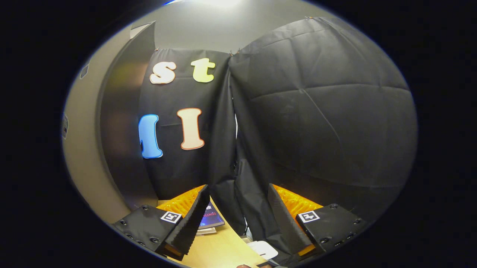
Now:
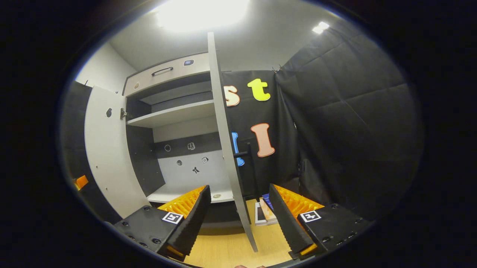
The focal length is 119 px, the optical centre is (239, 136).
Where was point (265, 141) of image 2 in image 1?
[192, 130]
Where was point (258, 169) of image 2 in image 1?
[179, 165]
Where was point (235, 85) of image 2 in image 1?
[176, 62]
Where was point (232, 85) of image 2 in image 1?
[173, 61]
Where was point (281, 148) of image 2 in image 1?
[215, 142]
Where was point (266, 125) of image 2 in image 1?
[197, 111]
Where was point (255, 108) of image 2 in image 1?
[190, 89]
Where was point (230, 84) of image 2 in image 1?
[171, 60]
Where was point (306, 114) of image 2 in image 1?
[249, 103]
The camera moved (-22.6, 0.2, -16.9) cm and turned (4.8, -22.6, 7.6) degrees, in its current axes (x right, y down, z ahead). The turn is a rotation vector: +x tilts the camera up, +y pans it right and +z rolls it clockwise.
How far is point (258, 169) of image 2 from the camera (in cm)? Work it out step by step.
Same point in image 1: (179, 165)
Lens distortion: too large to triangulate
Estimated depth ≈ 100.5 cm
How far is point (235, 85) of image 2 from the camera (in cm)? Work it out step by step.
Same point in image 1: (176, 62)
Lens distortion: too large to triangulate
Estimated depth ≈ 102.1 cm
